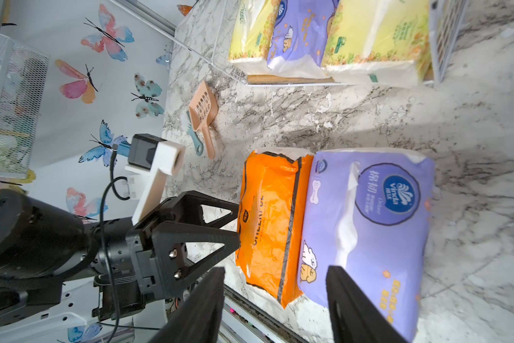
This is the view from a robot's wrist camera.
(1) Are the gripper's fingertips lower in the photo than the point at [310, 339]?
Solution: No.
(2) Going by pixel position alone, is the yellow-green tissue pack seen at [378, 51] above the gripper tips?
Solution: Yes.
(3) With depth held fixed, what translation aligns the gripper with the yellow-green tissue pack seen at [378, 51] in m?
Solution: Right 0.095 m and up 0.100 m.
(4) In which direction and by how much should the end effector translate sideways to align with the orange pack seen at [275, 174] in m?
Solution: Right 0.004 m.
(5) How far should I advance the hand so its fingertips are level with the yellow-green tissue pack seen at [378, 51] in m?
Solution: Approx. 0.135 m.
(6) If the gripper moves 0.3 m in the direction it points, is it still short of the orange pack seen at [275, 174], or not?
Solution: No.
